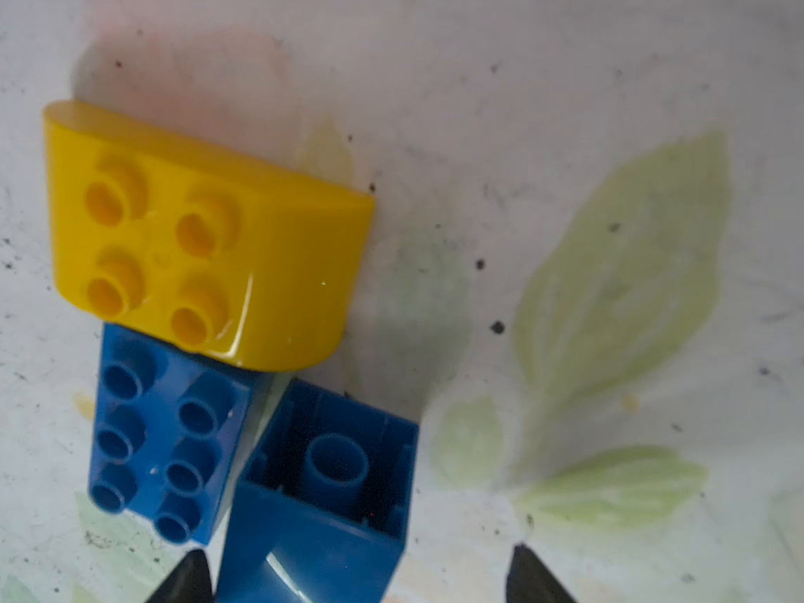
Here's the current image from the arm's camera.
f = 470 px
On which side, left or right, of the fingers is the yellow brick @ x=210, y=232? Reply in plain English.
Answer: Left.
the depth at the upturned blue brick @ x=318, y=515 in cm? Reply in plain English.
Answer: 8.4 centimeters.
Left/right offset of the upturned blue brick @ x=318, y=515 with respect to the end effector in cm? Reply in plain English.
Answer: Something like 0.8 centimeters to the left.
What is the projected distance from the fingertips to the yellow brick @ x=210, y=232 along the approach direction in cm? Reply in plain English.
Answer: 1.2 centimeters along the approach axis.
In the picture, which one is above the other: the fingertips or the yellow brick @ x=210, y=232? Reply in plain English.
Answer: The yellow brick @ x=210, y=232 appears above the fingertips in the picture.
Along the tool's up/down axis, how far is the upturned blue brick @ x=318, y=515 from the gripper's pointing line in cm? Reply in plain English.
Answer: Should be 1.8 centimeters up.
